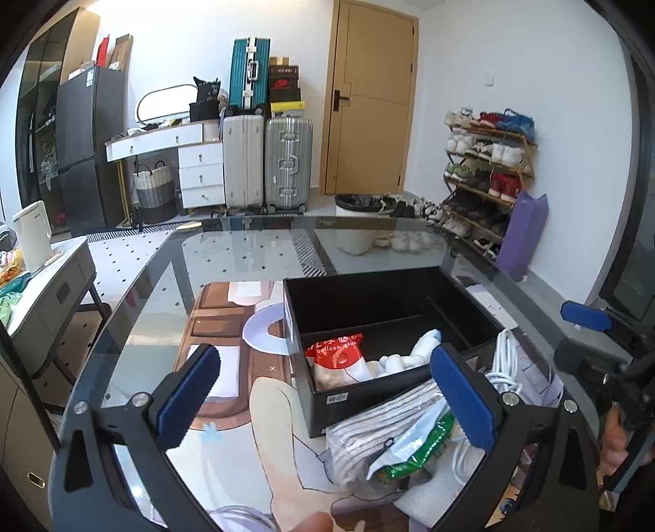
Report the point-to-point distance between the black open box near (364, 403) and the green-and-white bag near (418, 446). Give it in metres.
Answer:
0.050 m.
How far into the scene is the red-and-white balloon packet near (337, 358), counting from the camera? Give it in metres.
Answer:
0.209 m.
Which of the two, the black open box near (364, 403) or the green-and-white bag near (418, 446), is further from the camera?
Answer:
The black open box.
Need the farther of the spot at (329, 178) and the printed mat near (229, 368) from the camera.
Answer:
The spot at (329, 178).
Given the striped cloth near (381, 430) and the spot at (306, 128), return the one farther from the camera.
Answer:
The spot at (306, 128).
